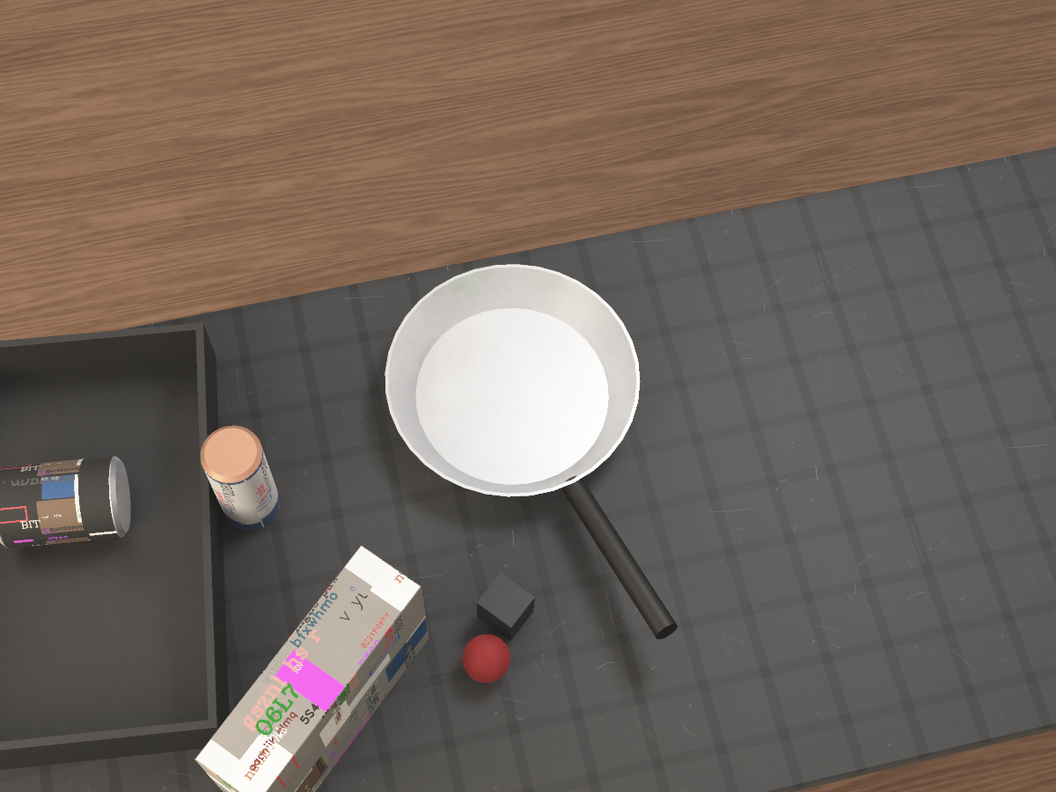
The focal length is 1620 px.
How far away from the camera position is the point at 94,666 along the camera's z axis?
57.06 inches

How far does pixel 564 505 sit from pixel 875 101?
129.3 centimetres

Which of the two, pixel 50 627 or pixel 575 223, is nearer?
pixel 50 627

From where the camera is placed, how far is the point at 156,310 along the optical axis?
2393 mm

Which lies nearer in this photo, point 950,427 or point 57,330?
point 950,427

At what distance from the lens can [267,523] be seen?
1502 mm

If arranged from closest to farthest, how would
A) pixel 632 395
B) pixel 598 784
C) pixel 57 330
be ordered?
1. pixel 598 784
2. pixel 632 395
3. pixel 57 330

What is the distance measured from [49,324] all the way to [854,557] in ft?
4.451

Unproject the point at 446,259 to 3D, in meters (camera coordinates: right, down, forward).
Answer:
(-0.122, -0.206, 2.436)

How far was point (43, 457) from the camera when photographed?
1529 mm

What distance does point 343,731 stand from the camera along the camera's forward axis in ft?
4.506

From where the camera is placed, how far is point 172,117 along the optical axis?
2528 millimetres

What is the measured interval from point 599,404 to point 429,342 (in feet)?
0.577

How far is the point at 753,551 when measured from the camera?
4.945ft

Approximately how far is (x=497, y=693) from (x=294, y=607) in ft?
0.661

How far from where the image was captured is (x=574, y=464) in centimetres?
153.4

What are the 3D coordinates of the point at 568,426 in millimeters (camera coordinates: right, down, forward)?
(39, 29, 1550)
